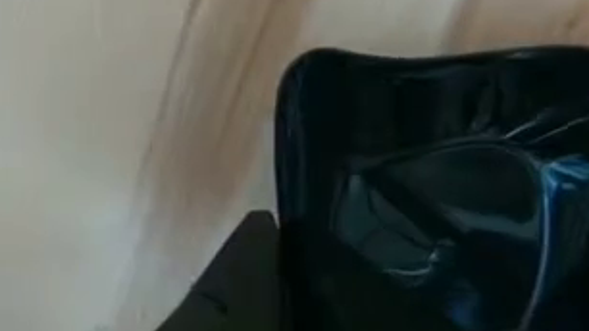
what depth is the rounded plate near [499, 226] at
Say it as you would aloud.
One hundred eighteen millimetres
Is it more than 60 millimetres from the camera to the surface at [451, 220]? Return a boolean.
True
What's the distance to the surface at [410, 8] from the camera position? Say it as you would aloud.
One hundred five millimetres
